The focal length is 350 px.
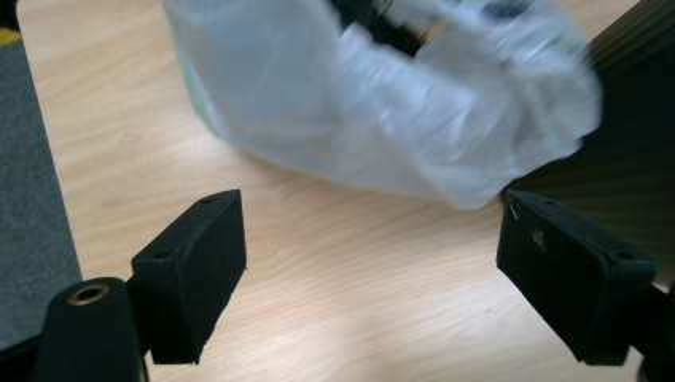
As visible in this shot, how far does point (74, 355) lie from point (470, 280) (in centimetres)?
33.8

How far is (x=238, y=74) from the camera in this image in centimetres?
20.1

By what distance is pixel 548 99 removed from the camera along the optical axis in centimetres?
18.1

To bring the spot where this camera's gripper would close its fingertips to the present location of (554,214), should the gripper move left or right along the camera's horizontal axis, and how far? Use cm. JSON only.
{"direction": "right", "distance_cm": 4.0}

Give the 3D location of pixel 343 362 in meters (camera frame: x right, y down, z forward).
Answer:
(0.004, 0.162, 0.329)

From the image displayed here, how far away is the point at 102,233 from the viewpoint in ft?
1.10

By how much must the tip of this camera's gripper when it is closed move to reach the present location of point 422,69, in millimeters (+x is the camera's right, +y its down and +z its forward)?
(33, -69, 60)

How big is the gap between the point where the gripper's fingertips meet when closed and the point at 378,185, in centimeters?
13.4

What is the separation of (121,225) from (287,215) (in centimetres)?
16.3

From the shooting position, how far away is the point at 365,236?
0.34 m

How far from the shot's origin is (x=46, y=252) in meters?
0.95

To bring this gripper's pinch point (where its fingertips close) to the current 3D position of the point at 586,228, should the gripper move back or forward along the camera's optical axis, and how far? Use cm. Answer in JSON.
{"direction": "back", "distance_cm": 4.1}

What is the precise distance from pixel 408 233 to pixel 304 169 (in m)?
0.13

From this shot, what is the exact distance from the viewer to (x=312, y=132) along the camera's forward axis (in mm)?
207

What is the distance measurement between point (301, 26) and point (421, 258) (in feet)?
0.81

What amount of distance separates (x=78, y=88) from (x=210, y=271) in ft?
1.25

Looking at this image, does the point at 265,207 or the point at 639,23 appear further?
the point at 265,207

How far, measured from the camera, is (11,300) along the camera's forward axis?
0.94 metres

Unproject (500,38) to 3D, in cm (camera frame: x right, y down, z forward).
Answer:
(7.6, -7.2, 16.1)

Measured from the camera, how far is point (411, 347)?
0.33 m

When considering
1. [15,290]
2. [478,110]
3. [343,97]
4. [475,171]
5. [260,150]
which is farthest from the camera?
[15,290]

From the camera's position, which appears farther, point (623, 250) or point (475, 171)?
point (475, 171)

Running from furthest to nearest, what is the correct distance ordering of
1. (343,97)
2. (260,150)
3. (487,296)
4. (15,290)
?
1. (15,290)
2. (487,296)
3. (260,150)
4. (343,97)

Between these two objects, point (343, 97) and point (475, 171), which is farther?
point (475, 171)

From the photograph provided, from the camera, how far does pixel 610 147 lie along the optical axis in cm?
20.4

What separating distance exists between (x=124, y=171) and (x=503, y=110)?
13.38 inches

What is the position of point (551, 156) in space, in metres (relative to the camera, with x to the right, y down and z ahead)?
(0.125, -0.021, 0.201)
